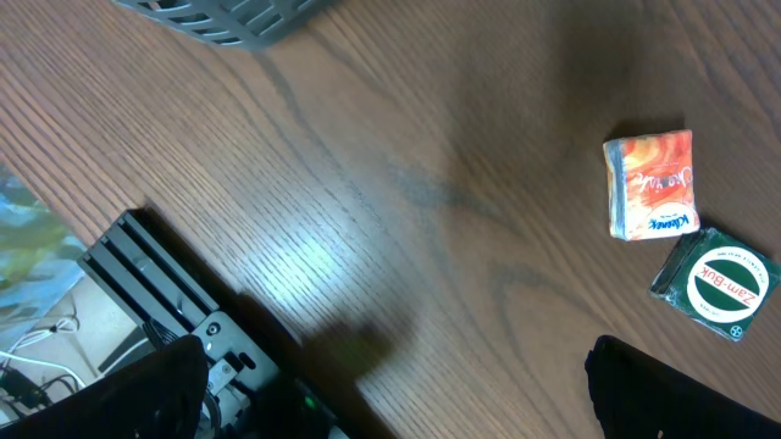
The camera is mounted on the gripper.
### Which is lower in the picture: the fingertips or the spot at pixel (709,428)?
the spot at pixel (709,428)

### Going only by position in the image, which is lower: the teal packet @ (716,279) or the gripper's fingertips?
the gripper's fingertips

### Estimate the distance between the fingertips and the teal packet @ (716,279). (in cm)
29.9

